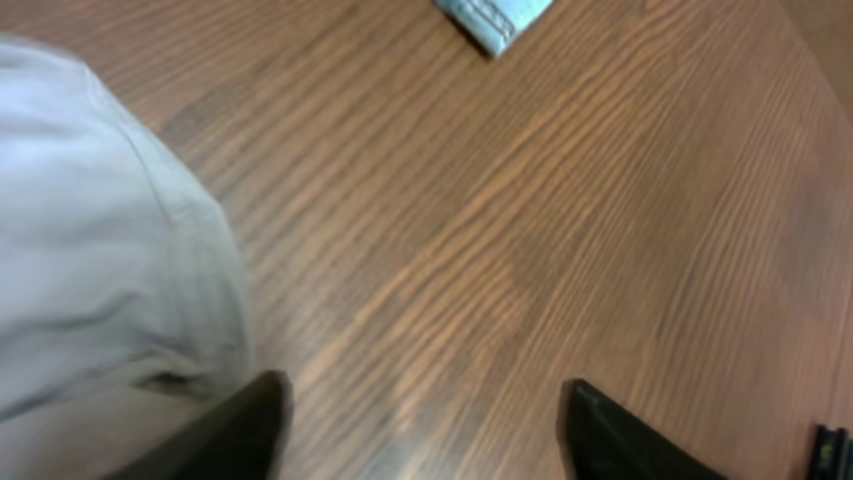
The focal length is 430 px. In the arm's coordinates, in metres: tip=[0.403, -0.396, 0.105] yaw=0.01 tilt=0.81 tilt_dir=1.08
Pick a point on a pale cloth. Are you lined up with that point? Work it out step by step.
Pale cloth: at (108, 344)
Spot straight below the gripper: (311, 367)
Offset right in the image ~ -0.073 m
Offset up in the image ~ 0.009 m
Image right, in the arm's axes = (cos(yaw), sin(yaw)) = (cos(0.01), sin(0.01)) = (1.000, 0.010)
Image up, in the arm's axes = (-sin(yaw), cos(yaw)) = (-0.010, 1.000)
Move = offset right * image right + offset up * image up = -0.073 * (1.000, 0.010) + 0.009 * (-0.010, 1.000) = (-0.073, 0.008) m
Target = tip + move = (0.403, -0.396) + (-0.073, 0.008) = (0.330, -0.388) m
Length of the move = sqrt((-0.073)**2 + 0.008**2) = 0.073 m
Lined up (within 0.02 m)? 0.073 >= 0.02, so no
